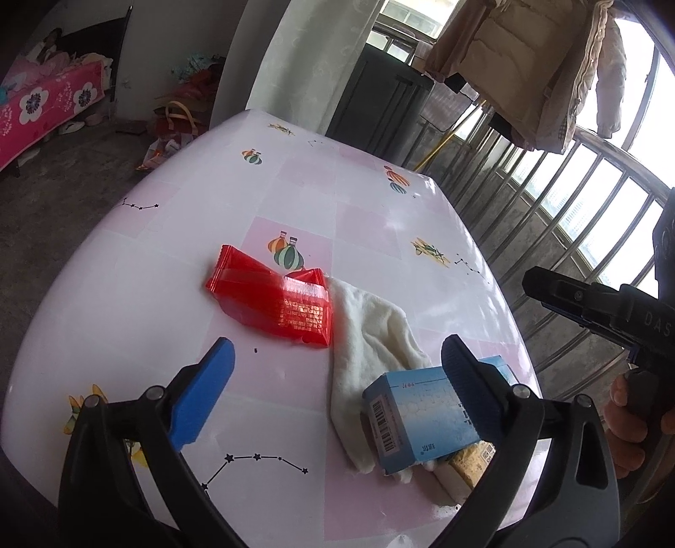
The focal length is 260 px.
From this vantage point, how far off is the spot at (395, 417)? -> About 144 mm
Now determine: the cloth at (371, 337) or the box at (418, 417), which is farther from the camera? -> The cloth
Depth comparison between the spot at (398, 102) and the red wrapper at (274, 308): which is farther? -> The spot at (398, 102)
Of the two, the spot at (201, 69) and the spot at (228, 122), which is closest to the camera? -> The spot at (228, 122)
